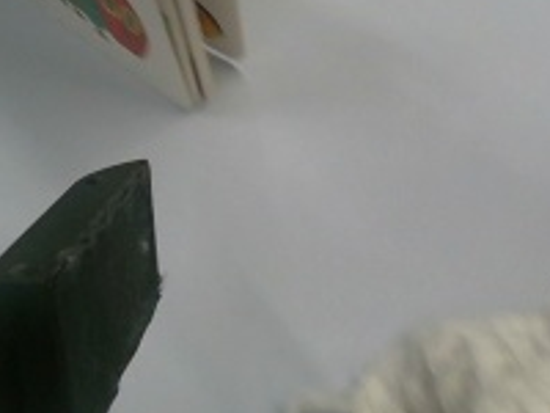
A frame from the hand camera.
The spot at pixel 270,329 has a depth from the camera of 19.4 cm.
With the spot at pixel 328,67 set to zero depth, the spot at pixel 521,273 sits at -4.1 cm.
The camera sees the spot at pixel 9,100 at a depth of 23.5 cm.
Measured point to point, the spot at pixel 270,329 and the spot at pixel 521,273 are 8.8 cm apart.
